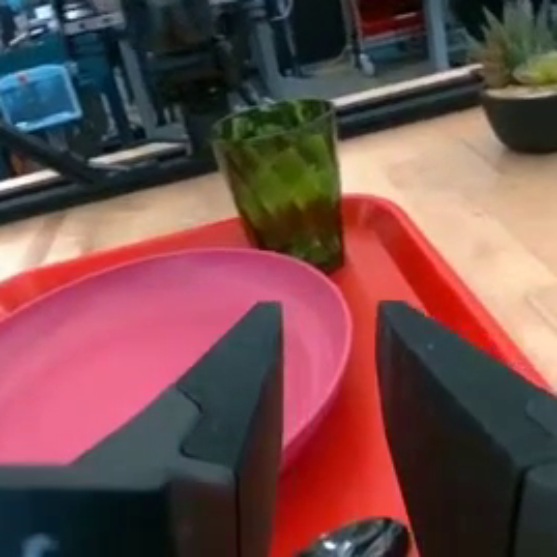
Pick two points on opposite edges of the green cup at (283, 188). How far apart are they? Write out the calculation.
Real size ≈ 7.3 cm
Edge pixels: (232, 192), (339, 184)
Size in pixels = sqrt((339 - 232)^2 + (192 - 184)^2) = 107 px
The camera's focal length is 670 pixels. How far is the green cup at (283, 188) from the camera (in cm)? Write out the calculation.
Distance from the camera = focal length * real size / size in pixels = 670 * 7.3 / 107 = 45.7 cm
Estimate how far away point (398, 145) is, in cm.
70.1
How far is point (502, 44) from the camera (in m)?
0.60
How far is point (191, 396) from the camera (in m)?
0.07
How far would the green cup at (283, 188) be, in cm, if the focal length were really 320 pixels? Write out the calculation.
Distance from the camera = focal length * real size / size in pixels = 320 * 7.3 / 107 = 21.8 cm
